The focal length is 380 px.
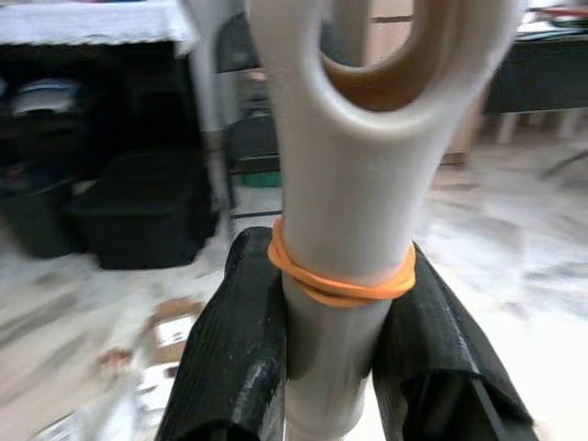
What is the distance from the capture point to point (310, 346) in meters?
0.071

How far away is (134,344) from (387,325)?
1.096 m

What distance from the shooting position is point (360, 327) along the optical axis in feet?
0.214

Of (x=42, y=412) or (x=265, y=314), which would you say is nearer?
(x=265, y=314)

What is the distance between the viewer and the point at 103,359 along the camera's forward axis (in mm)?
951

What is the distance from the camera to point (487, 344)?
0.214 ft

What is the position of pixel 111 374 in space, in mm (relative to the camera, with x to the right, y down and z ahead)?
(-462, 389, 928)

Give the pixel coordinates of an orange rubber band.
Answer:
[340,280]

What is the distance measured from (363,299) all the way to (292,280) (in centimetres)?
1.2

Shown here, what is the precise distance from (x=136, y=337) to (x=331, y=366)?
1101 millimetres

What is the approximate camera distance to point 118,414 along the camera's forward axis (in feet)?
2.744

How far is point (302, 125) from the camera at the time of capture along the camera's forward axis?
0.062 meters

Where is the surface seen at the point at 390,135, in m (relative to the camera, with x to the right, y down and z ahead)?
(0.015, -0.013, 0.059)

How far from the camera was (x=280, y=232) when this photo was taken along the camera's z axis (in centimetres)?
6.2

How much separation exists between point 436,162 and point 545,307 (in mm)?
1276

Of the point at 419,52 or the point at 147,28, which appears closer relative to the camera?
the point at 419,52

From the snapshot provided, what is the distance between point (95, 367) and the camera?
0.957 metres

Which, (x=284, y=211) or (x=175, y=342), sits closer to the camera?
(x=284, y=211)
